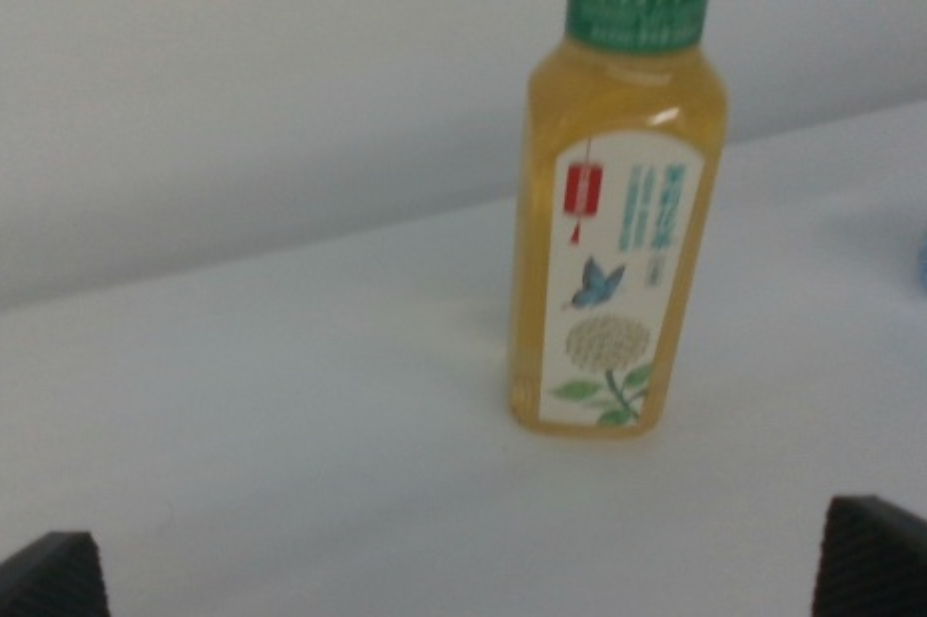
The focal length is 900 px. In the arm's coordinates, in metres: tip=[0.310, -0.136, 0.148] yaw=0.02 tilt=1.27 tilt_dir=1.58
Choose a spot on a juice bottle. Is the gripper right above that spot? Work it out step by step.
Juice bottle: at (615, 239)
Spot straight below the gripper: below the picture
Offset right in the picture ≈ 0.060 m
Offset up in the picture ≈ 0.173 m
Picture right, in the arm's axes = (cos(yaw), sin(yaw)) = (cos(0.02), sin(0.02)) = (1.000, 0.020)
Picture up, in the arm's axes = (-sin(yaw), cos(yaw)) = (-0.020, 1.000)
Move = offset right * picture right + offset up * picture up = 0.060 * (1.000, 0.020) + 0.173 * (-0.020, 1.000) = (0.057, 0.174) m
Target = tip + move = (0.310, -0.136) + (0.057, 0.174) = (0.367, 0.038) m
Distance to move = sqrt(0.057^2 + 0.174^2) = 0.183 m
Lined up (within 0.02 m)? 0.183 >= 0.02, so no
